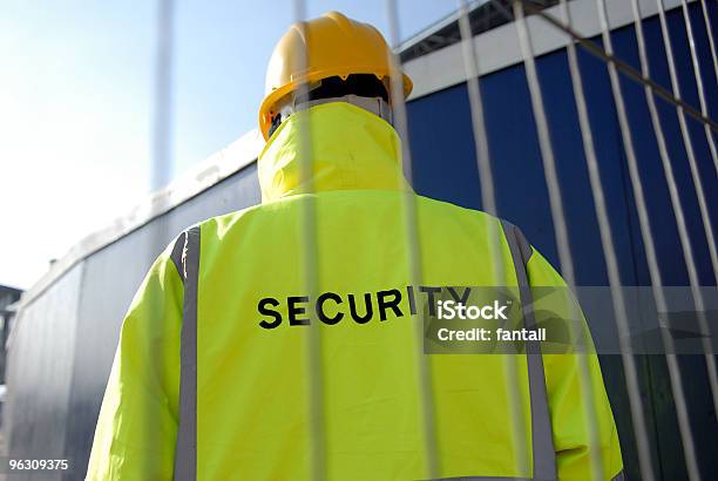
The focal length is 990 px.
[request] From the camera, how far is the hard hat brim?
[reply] 1.58 m
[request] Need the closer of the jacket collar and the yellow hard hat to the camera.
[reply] the jacket collar
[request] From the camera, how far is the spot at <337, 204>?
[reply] 1.29 m
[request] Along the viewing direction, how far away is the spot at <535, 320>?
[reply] 1.30 m
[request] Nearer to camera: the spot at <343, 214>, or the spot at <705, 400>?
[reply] the spot at <343, 214>
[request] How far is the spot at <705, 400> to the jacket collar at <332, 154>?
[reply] 1.17 m
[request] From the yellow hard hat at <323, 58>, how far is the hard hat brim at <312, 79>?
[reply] 0.09 m
